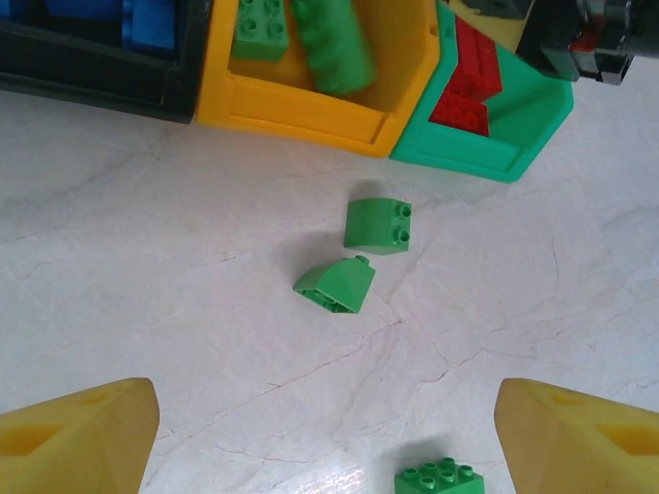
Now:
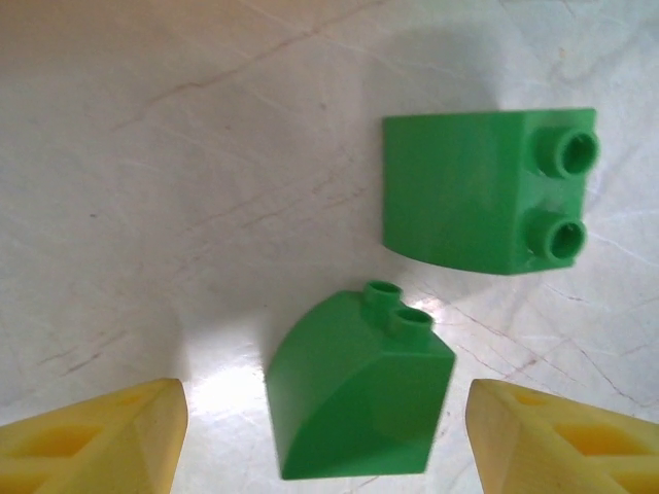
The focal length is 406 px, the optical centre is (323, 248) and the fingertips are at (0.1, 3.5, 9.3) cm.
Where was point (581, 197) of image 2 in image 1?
[408, 223]
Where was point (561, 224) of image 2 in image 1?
[402, 230]
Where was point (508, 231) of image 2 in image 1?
[388, 231]
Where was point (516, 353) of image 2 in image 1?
[393, 315]
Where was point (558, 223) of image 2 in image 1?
[401, 229]
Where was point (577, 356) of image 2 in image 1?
[418, 326]
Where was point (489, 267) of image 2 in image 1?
[382, 244]
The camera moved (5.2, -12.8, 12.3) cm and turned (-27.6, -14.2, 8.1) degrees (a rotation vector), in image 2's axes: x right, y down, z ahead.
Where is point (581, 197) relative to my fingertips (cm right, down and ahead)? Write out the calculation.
In image 1: (408, 223)
Lens distortion: small
Corrected for the turn = (408, 223) rotated by (27.6, 14.2, -8.1) degrees = (528, -37)
Shift in y = -37 - 197 = -234 px
Pixels from centre = -37 - 248 = -285 px
Depth = (focal length * move down - pixels from centre * move ahead) / shift = (406 * (-12.8) - (-285) * 12.3) / (-234) = (-5196.8 - (-3505.5)) / (-234) = -1691.3 / (-234) = 7.2 cm
Right of the camera = (x - centre x) * depth / focal length = (581 - 323) * 7.2 / 406 = 4.6 cm
Down from the camera = (y - centre y) * depth / focal length = (197 - 248) * 7.2 / 406 = -0.9 cm
Offset = (right, down, depth) - fingertips = (4.6, -0.9, 7.2) - (0.1, 3.5, 9.3) = (4.5, -4.4, -2.1) cm
Between the fingers? no
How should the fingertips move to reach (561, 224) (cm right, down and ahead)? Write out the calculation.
In image 1: (402, 230)
Lens distortion: small
Corrected for the turn = (402, 230) rotated by (27.6, 14.2, -8.1) degrees = (520, -25)
Shift in y = -25 - 224 = -249 px
Pixels from centre = -25 - 248 = -273 px
Depth = (focal length * move down - pixels from centre * move ahead) / shift = (406 * (-12.8) - (-273) * 12.3) / (-249) = (-5196.8 - (-3357.9)) / (-249) = -1838.9 / (-249) = 7.4 cm
Right of the camera = (x - centre x) * depth / focal length = (561 - 323) * 7.4 / 406 = 4.3 cm
Down from the camera = (y - centre y) * depth / focal length = (224 - 248) * 7.4 / 406 = -0.4 cm
Offset = (right, down, depth) - fingertips = (4.3, -0.4, 7.4) - (0.1, 3.5, 9.3) = (4.2, -3.9, -1.9) cm
Between the fingers? no
